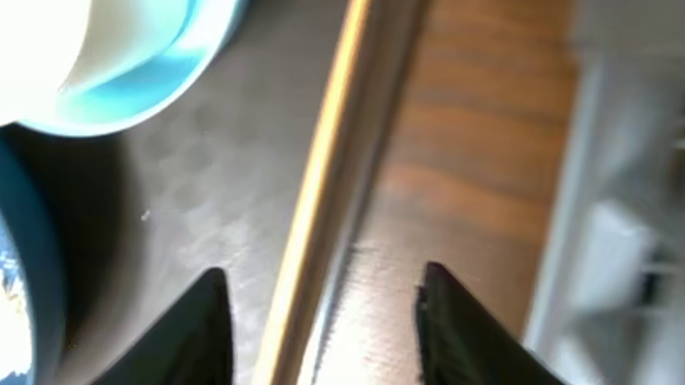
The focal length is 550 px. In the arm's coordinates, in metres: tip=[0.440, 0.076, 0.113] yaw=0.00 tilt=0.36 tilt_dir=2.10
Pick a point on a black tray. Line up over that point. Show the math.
Black tray: at (173, 193)
Where the gripper would land: (374, 168)
Error right in the image ≈ -0.085 m
Error up in the image ≈ -0.015 m
Image right, in the arm's axes = (cos(yaw), sin(yaw)) = (cos(0.00), sin(0.00)) = (1.000, 0.000)
Image up, in the arm's axes = (-sin(yaw), cos(yaw)) = (0.000, 1.000)
Move = error right × image right + error up × image up = -0.085 × (1.000, 0.000) + (-0.015) × (0.000, 1.000) = (-0.085, -0.015) m
New position = tip + move = (0.440, 0.076) + (-0.085, -0.015) = (0.355, 0.061) m
Length of the move = √((-0.085)² + (-0.015)²) = 0.086 m
Already lined up (within 0.02 m)? 0.086 ≥ 0.02, so no
